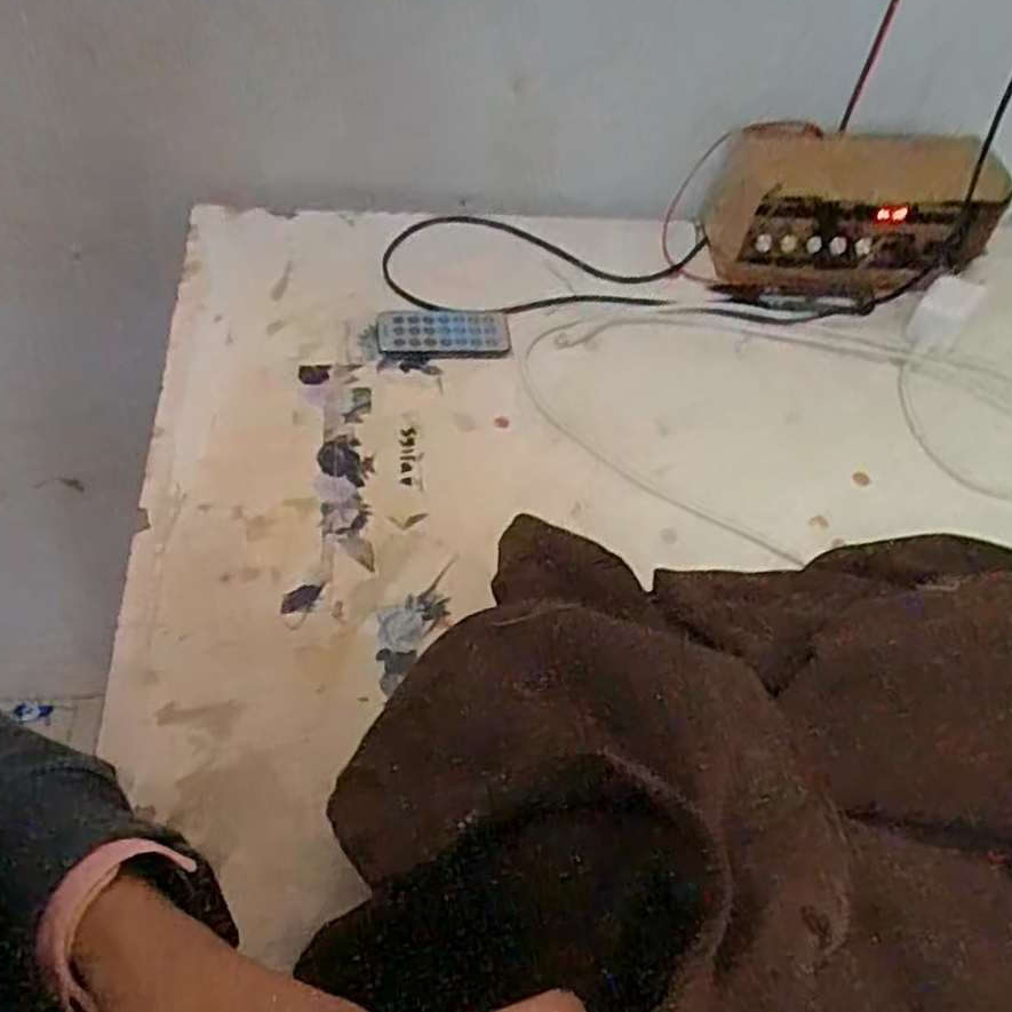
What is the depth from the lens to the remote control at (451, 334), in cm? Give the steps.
Opposite edges: (374, 335), (510, 332)
Real span across the line of sight ~ 8.9 cm
Apparent span = sqrt((510 - 374)**2 + (335 - 332)**2) = 136 px
Focal length ~ 880 px
Distance from the camera = focal length * real span / apparent span = 880 * 8.9 / 136 = 57.6 cm
